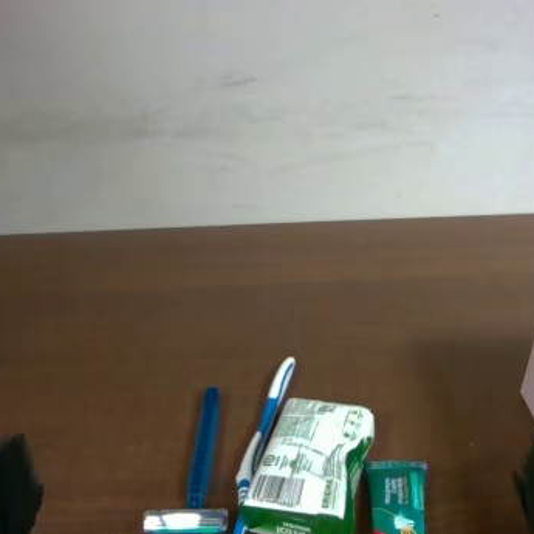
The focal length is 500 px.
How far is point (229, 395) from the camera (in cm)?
36.0
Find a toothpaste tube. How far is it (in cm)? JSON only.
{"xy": [397, 477], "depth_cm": 28.2}
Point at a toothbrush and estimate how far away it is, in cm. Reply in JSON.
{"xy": [279, 384], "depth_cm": 35.6}
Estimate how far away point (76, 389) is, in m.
0.371
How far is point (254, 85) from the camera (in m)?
0.549
